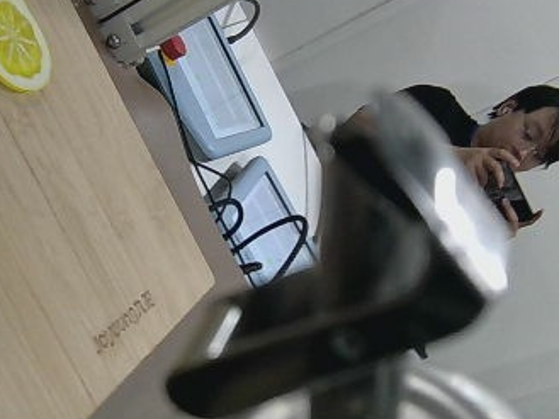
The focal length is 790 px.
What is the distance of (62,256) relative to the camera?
0.396 metres

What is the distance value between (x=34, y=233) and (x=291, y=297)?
245mm

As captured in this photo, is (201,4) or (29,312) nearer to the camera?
(29,312)

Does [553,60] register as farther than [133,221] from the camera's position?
Yes

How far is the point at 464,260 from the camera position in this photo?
0.492 feet

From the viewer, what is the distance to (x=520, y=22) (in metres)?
2.321

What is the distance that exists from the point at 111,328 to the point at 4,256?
0.248 ft

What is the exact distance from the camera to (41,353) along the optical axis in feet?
1.168

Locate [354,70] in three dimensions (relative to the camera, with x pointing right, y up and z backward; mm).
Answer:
(233, 437, -2480)

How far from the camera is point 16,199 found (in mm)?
383

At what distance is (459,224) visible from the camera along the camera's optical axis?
0.152m

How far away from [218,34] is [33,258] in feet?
2.232

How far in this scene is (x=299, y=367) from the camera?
0.165 meters

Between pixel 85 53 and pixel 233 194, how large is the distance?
0.377m

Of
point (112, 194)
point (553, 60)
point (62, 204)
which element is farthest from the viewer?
point (553, 60)

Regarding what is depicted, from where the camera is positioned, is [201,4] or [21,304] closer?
[21,304]

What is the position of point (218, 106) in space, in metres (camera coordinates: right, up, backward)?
(-0.071, 0.120, -0.911)

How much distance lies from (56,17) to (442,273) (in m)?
0.396

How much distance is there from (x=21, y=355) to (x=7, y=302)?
0.97 inches

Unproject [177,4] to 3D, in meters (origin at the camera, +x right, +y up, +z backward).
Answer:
(-0.070, 0.141, -0.537)

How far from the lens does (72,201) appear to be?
423 millimetres

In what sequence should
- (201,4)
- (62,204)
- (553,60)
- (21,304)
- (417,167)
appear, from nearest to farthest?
(417,167), (21,304), (62,204), (201,4), (553,60)

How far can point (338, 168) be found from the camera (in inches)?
6.11
